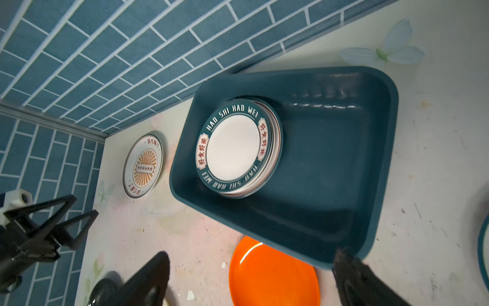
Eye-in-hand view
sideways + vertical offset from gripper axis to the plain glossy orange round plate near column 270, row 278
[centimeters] Right: 3.9 cm, down: 20.8 cm
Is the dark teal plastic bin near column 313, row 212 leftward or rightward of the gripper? Right
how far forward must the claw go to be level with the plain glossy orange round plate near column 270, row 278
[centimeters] Around 11.1 cm
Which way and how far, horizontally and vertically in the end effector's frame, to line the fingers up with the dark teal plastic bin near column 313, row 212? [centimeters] Right: 10.9 cm, down: 11.0 cm
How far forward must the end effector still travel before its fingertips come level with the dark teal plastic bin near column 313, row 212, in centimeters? Around 15.3 cm
